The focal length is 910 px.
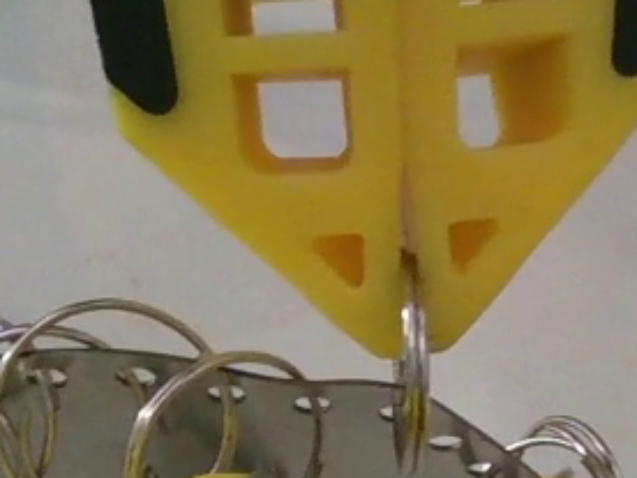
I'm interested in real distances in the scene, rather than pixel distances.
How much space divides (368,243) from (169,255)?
0.752ft

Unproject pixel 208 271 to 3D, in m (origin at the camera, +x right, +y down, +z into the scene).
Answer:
(-0.036, 0.010, 0.307)

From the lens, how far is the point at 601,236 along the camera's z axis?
332 millimetres

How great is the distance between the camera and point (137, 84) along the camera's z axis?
3.17 inches

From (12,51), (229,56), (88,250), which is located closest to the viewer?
(229,56)

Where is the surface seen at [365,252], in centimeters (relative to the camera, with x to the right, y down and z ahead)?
(0.5, 0.1, 8.8)

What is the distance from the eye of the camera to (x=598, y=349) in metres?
0.300

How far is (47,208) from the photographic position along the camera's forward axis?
318 mm

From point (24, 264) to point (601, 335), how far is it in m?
0.193

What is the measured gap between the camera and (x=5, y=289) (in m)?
0.297

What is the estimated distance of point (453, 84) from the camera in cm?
7.9

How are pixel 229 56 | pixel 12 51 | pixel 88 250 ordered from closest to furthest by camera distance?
pixel 229 56, pixel 88 250, pixel 12 51

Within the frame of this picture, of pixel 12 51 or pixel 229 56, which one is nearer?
pixel 229 56

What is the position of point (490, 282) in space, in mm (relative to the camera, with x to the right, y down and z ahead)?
(17, 4, 90)

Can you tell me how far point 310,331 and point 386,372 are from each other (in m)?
0.028

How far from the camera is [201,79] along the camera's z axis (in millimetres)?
80

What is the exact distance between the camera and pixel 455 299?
0.091m

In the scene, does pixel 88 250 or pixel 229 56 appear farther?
pixel 88 250

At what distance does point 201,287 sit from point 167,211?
0.035m

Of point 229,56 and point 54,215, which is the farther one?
point 54,215

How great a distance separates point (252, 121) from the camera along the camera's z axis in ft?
0.284
